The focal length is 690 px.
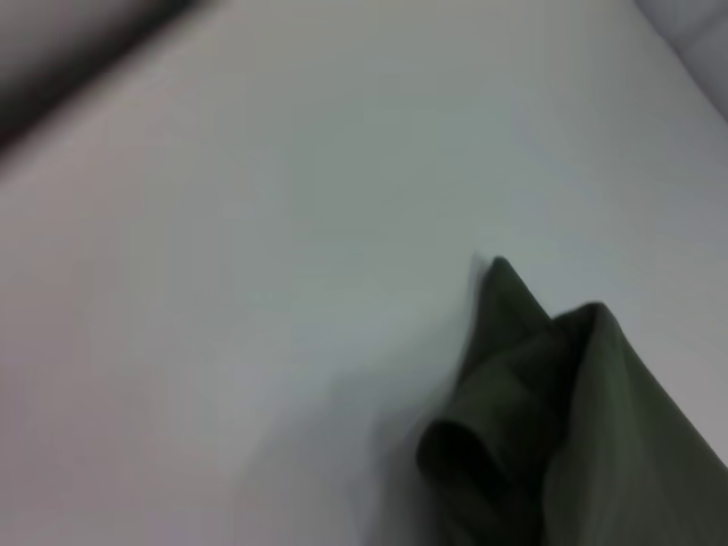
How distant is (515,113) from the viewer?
18.80 inches

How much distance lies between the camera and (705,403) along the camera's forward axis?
0.452m

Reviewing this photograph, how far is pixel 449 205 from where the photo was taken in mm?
369

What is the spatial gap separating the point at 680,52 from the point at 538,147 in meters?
0.575

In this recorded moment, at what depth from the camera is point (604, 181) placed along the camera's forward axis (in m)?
0.527

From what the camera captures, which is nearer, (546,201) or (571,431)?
(571,431)

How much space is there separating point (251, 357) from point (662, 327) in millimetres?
313

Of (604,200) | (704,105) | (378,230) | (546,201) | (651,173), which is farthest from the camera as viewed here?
(704,105)

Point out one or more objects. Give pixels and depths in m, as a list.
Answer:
- shirt [570,432]: 0.338 m

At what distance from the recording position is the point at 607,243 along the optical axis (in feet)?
1.554

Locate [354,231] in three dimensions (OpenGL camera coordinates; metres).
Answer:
(-0.001, 0.021, -0.315)

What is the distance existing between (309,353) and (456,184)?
147 millimetres

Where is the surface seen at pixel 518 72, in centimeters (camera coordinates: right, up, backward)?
(11.9, 15.2, -51.4)

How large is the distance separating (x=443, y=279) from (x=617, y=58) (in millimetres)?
496

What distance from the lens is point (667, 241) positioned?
55.4 cm

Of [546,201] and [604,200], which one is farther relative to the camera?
[604,200]

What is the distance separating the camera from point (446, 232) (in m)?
0.354

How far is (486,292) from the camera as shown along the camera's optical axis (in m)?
0.355
